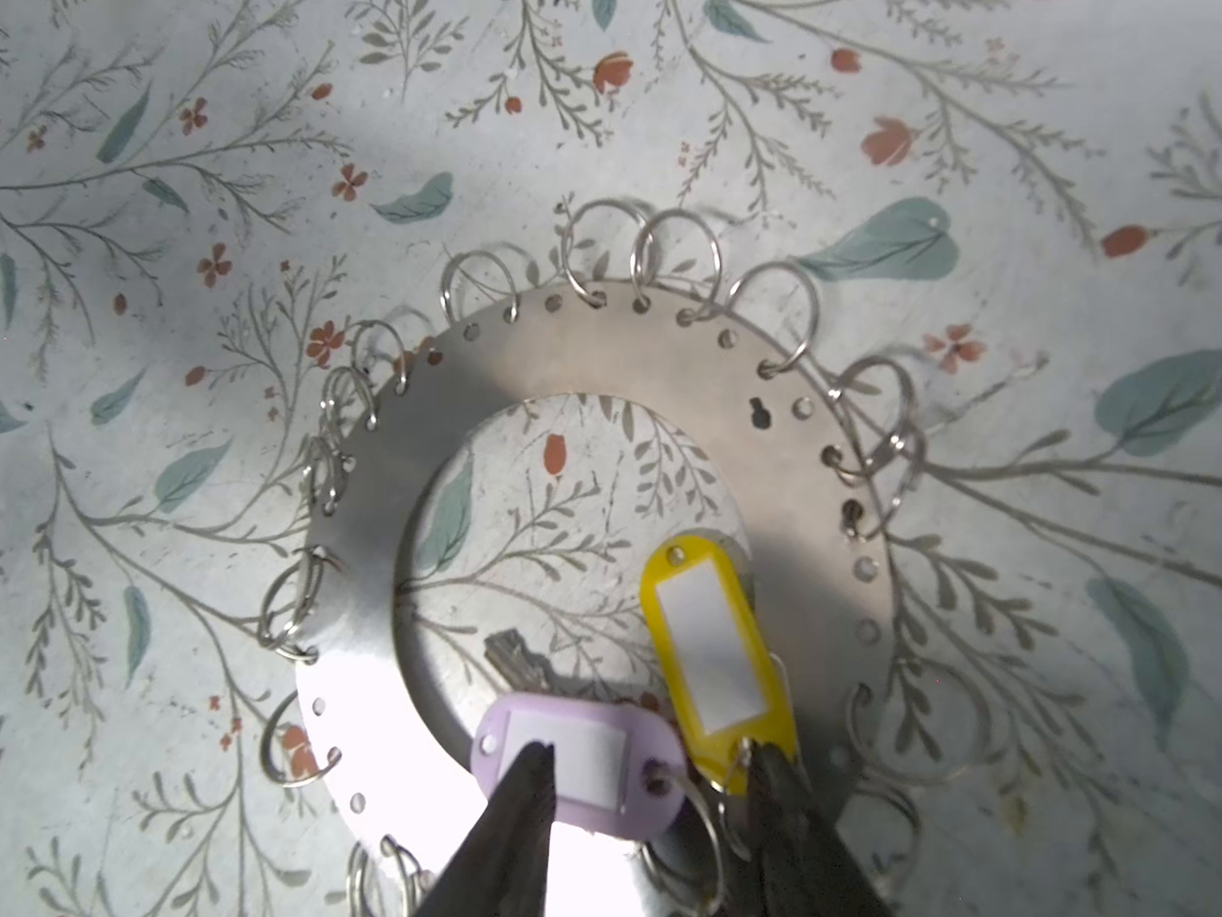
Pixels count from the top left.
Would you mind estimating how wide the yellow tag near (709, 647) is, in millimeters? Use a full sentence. The yellow tag near (709, 647) measures 22 millimeters across.
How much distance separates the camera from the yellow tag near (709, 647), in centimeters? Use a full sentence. Relative to the camera, the yellow tag near (709, 647) sits at a depth of 11.2 centimeters.
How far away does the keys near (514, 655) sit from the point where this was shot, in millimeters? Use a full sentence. The keys near (514, 655) lies at roughly 127 millimeters from the camera.
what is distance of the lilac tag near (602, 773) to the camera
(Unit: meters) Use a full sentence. In camera coordinates, the lilac tag near (602, 773) has a depth of 0.109 meters.
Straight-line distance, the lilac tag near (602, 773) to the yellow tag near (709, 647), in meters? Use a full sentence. The 3D distance between the lilac tag near (602, 773) and the yellow tag near (709, 647) comes to 0.032 meters.
